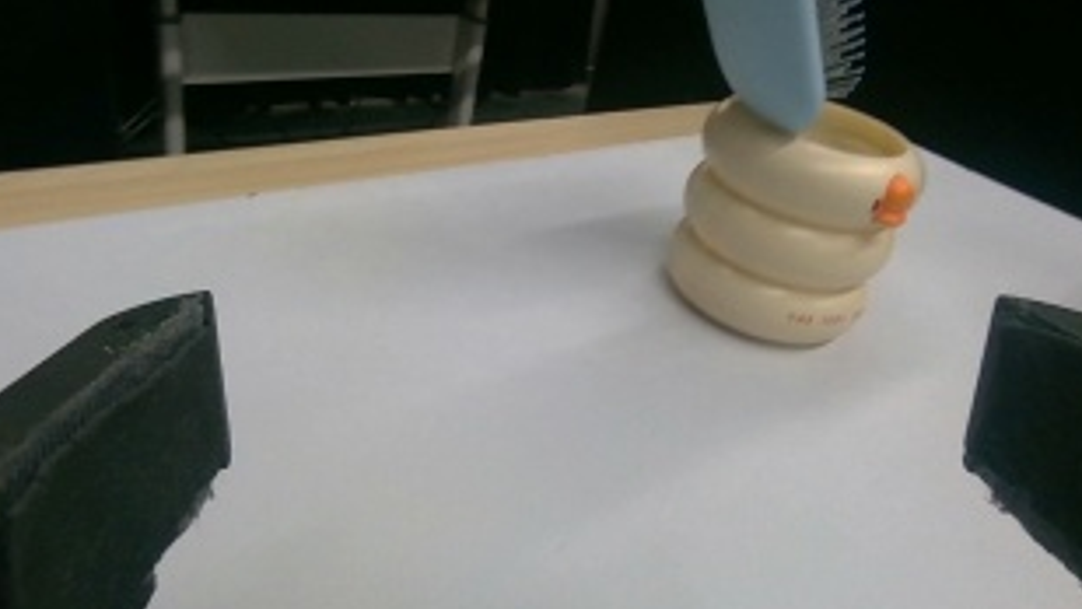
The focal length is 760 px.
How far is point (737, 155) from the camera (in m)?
0.334
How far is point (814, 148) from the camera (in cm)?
31.9
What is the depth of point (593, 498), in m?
0.257
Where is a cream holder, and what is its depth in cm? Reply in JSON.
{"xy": [800, 197], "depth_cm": 32.3}
